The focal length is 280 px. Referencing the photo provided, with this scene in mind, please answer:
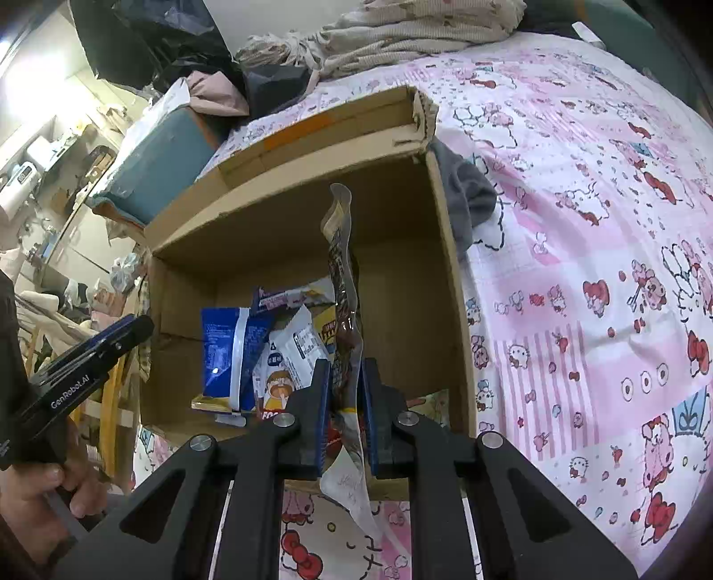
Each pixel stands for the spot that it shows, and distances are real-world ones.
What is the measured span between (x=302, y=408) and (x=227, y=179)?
1.228ft

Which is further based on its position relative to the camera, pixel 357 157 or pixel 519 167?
pixel 519 167

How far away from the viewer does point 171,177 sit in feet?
1.775

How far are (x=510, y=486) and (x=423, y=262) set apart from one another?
0.637 ft

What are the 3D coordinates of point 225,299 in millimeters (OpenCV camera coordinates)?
(-146, 3, 312)

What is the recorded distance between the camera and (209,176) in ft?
1.081

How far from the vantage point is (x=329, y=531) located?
0.174m

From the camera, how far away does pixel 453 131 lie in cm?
29.3

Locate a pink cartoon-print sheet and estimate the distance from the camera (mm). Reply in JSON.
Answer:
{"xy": [579, 249], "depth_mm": 175}

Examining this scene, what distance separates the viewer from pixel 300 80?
0.668 m

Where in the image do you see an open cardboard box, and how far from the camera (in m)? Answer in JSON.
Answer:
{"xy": [285, 214], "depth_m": 0.195}

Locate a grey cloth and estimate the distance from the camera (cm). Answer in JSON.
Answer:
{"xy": [463, 191], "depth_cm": 22.6}

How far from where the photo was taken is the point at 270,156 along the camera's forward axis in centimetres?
32.4

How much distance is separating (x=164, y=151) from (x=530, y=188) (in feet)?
2.497

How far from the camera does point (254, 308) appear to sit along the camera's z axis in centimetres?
24.9

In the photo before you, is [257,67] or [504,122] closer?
[504,122]

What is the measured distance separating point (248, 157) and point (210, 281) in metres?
0.177

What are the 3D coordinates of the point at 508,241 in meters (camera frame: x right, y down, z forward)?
(0.150, -0.052, 0.218)

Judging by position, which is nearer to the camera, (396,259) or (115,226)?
(396,259)

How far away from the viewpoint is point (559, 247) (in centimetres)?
18.7
